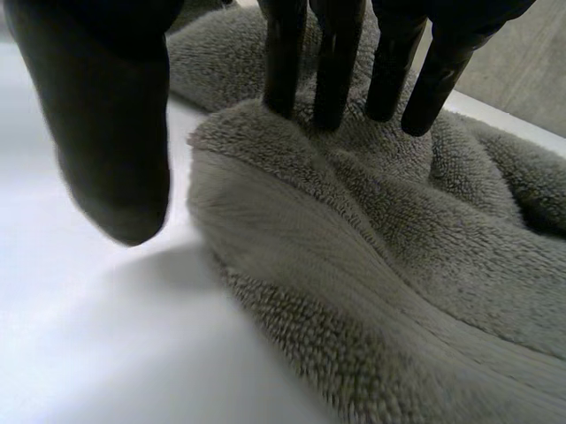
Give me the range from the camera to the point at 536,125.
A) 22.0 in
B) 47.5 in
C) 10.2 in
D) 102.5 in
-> A)
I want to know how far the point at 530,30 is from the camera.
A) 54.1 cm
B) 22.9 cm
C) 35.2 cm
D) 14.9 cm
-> A)
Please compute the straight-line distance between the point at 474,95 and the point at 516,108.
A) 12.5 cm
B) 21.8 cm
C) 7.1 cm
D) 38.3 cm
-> C)
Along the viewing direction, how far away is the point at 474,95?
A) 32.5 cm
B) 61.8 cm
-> B)
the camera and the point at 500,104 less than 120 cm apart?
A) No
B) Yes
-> B)
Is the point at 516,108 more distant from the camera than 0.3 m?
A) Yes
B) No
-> A)
